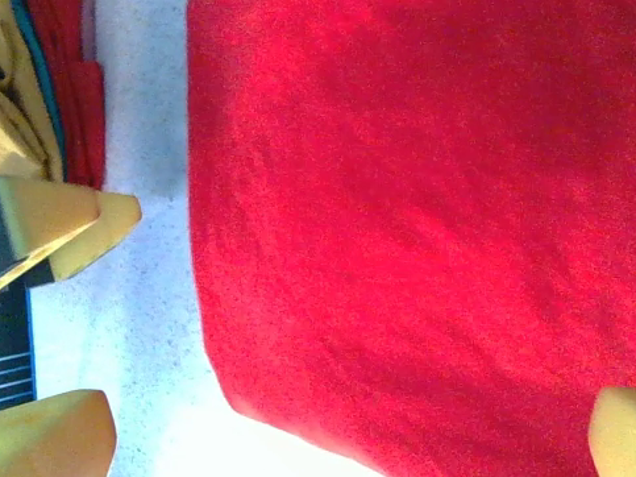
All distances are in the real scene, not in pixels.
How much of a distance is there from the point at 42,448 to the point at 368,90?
152 millimetres

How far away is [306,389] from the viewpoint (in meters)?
0.22

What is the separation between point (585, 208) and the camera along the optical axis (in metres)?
0.14

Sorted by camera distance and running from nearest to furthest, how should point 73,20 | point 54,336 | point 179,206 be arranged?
point 179,206, point 73,20, point 54,336

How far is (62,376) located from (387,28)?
561 mm

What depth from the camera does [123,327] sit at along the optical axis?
442 mm

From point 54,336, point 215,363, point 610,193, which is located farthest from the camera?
point 54,336

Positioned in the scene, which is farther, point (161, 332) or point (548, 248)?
point (161, 332)

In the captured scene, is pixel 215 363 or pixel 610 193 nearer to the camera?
pixel 610 193

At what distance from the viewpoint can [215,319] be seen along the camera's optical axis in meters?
0.27

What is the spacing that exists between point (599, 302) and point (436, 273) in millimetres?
51

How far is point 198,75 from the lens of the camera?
0.883ft

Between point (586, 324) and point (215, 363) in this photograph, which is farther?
point (215, 363)

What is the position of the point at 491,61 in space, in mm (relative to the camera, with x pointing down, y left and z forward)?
(-56, -55, 158)

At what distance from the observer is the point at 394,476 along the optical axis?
0.623ft

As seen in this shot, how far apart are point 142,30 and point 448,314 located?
315 mm

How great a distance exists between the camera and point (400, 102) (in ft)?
0.59

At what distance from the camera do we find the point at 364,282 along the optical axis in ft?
0.64

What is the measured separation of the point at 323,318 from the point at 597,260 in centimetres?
10.8

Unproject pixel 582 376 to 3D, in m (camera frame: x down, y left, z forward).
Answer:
(0.039, -0.074, 0.142)

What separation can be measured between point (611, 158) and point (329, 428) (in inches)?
5.77

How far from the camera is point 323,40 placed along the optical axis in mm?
198

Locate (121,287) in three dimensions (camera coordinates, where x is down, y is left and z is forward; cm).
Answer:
(4.1, 16.3, 43.8)
